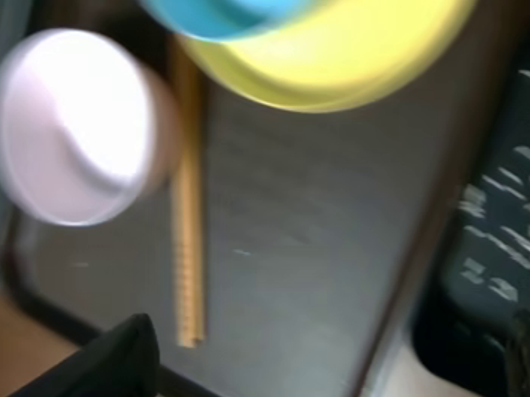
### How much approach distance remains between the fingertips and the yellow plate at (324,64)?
22.1 cm

